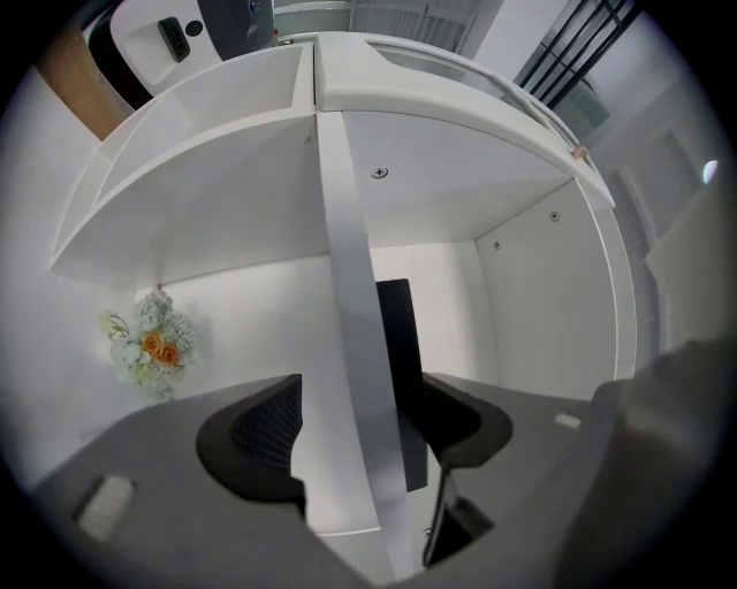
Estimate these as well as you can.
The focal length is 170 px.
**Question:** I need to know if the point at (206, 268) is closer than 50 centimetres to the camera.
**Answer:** Yes.

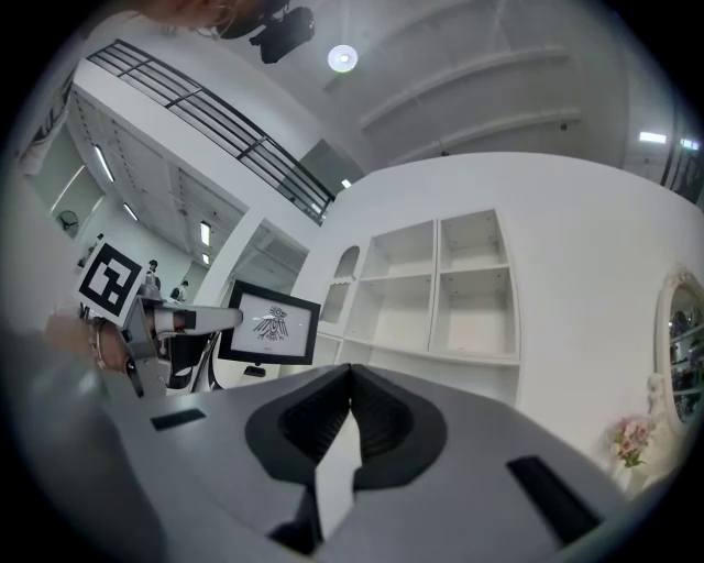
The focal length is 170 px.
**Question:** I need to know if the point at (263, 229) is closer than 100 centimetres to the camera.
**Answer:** No.

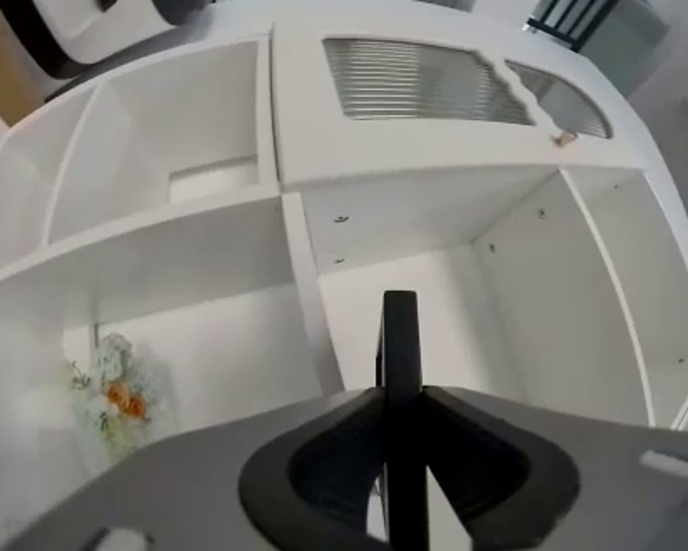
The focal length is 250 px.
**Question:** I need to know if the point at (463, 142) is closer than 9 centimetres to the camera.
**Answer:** No.

